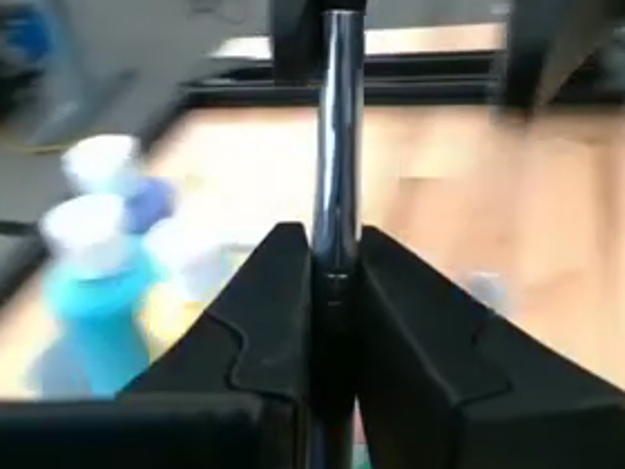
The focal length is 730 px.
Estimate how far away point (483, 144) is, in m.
0.571
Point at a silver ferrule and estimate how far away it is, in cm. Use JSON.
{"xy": [338, 128], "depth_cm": 9.1}
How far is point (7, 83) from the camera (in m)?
3.125
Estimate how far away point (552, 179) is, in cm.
51.1
